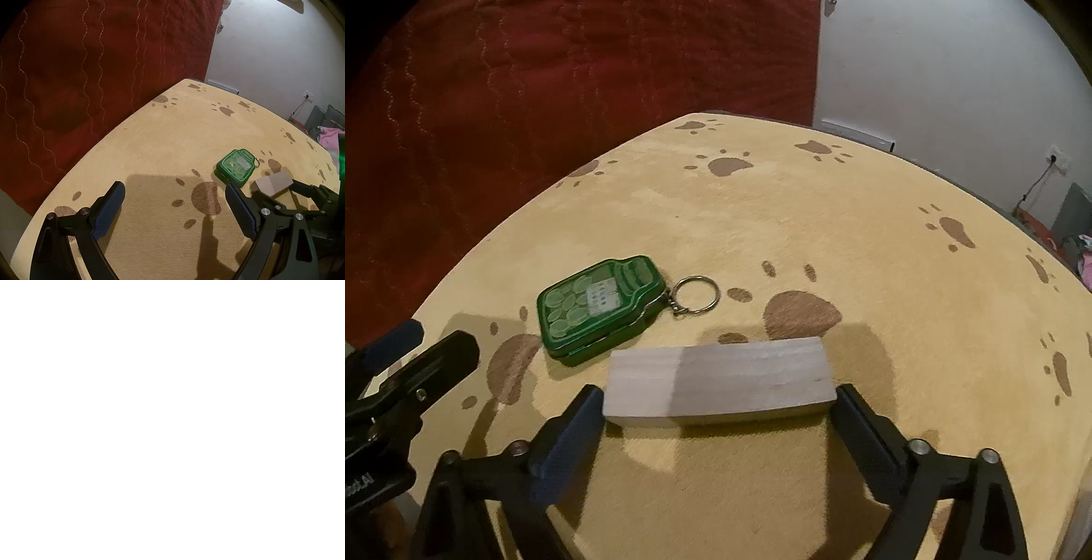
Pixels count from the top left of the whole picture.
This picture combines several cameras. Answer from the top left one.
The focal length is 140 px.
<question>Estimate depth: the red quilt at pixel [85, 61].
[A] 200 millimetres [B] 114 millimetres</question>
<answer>[B]</answer>
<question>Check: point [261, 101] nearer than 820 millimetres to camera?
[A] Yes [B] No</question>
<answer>[B]</answer>
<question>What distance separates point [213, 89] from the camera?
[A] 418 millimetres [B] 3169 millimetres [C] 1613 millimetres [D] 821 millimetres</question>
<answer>[A]</answer>
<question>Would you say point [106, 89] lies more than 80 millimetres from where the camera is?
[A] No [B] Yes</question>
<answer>[B]</answer>
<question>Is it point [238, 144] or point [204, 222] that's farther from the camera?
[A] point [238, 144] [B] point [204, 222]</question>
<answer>[A]</answer>
